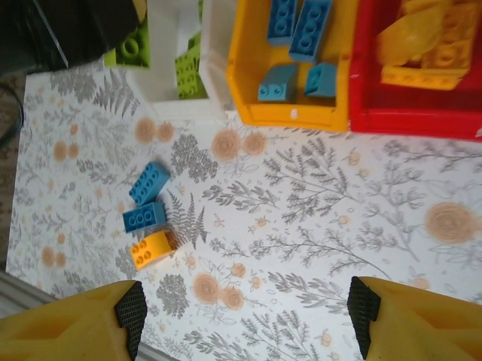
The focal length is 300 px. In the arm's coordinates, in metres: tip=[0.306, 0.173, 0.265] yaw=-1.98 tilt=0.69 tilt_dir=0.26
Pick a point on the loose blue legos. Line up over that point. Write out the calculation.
Loose blue legos: at (148, 183)
Spot straight below the gripper: (349, 229)
Offset right in the image ≈ -0.267 m
Offset up in the image ≈ 0.061 m
Image right, in the arm's axes = (cos(yaw), sin(yaw)) = (cos(-1.98), sin(-1.98)) = (-0.398, -0.917)
Image up, in the arm's axes = (-sin(yaw), cos(yaw)) = (0.917, -0.398)
Move = offset right · image right + offset up · image up = -0.267 · (-0.398, -0.917) + 0.061 · (0.917, -0.398) = (0.162, 0.221) m
Target = tip + move = (0.306, 0.173) + (0.162, 0.221) = (0.468, 0.394) m
Length of the move = √(0.162² + 0.221²) = 0.274 m
Already lined up (within 0.02 m)? 0.274 ≥ 0.02, so no
